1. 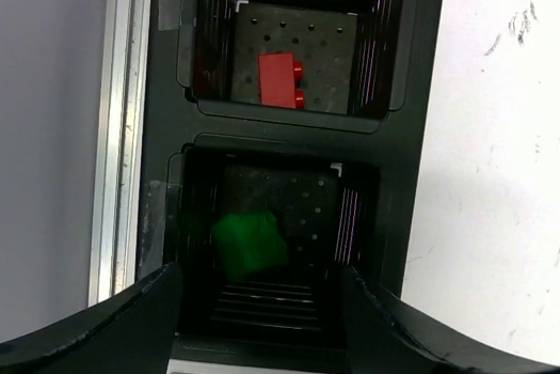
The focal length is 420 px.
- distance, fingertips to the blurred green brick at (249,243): 101 mm.
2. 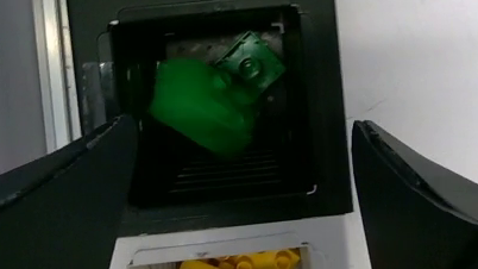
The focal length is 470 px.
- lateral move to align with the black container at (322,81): Right by 30 mm.
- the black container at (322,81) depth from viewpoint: 185 mm.
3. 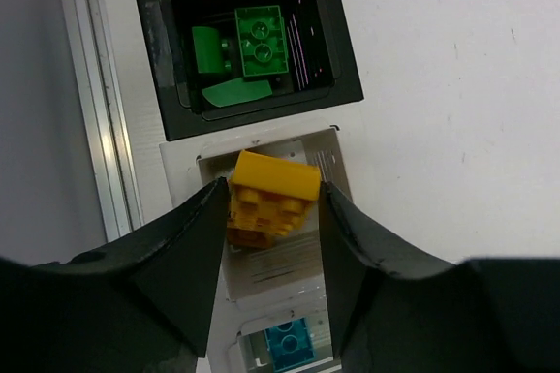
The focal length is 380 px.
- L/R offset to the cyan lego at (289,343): Right by 8 mm.
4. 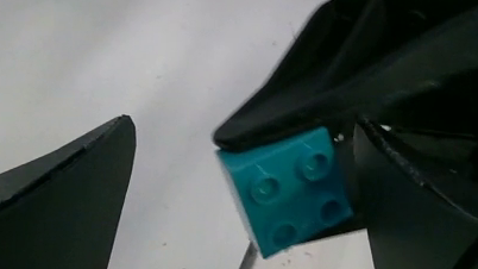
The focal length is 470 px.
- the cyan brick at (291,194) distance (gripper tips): 27 mm.
